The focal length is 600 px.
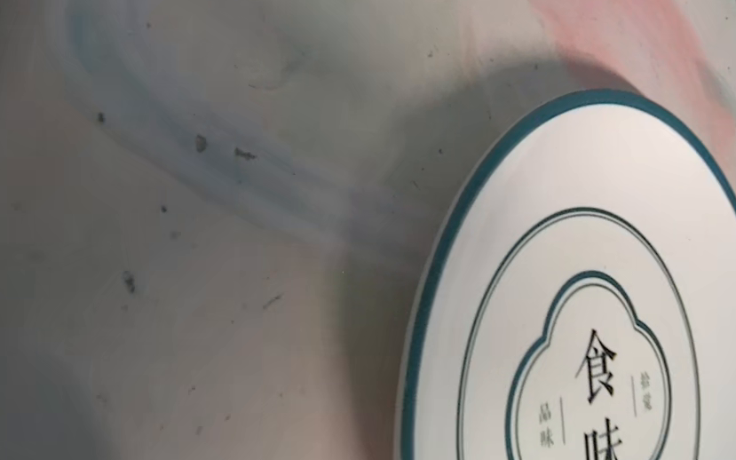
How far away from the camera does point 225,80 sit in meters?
0.135

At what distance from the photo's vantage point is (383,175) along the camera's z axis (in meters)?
0.153

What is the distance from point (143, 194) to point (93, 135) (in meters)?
0.013

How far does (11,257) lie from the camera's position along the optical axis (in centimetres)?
11.5

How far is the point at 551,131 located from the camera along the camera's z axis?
16.7 cm

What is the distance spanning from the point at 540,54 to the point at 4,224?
0.147m

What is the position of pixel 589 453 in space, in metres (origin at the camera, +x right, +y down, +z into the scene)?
(0.072, 0.066, 0.183)

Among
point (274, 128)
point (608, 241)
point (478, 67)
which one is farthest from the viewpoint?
point (608, 241)

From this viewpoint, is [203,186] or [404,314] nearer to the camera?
[203,186]

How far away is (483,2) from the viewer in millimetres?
176

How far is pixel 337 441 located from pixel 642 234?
0.415 ft

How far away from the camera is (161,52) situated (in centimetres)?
12.9

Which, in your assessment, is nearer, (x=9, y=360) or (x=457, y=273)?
(x=9, y=360)

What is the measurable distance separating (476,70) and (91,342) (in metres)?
0.115

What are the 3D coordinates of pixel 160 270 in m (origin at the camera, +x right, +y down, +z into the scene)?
(-0.039, 0.007, 0.126)

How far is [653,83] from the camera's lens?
8.63 inches

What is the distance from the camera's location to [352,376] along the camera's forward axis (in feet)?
0.474

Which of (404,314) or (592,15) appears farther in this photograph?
(592,15)

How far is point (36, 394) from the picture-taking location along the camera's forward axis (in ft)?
0.377

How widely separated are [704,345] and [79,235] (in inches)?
8.28

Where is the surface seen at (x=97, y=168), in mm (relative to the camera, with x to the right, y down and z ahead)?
(-49, -11, 122)

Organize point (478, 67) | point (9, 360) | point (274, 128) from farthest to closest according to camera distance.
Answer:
point (478, 67), point (274, 128), point (9, 360)
